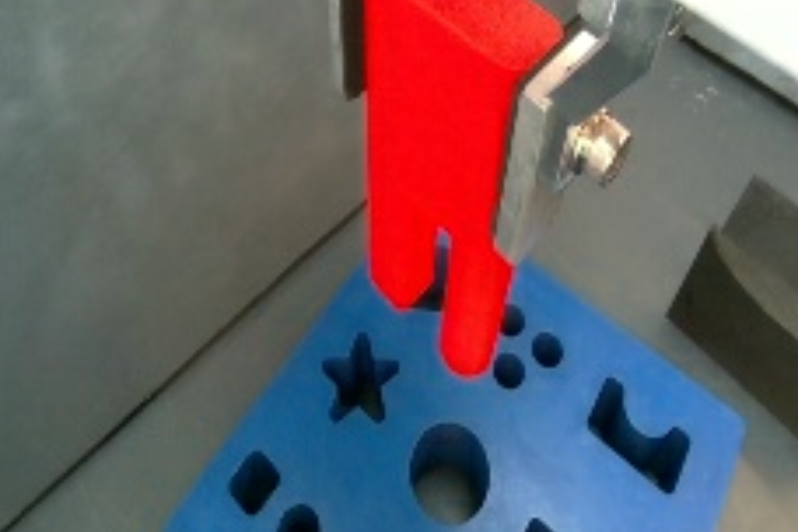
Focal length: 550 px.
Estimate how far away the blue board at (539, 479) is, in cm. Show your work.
Actual span ≈ 28.5 cm
Opposite edges: (201, 479), (729, 479)
Apparent span = 729 - 201 = 528 px
Distance from the camera = focal length · actual span / apparent span = 550 · 28.5 / 528 = 29.7 cm
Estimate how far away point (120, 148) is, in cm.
35.4
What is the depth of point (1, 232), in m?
0.323
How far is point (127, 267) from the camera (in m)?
0.358
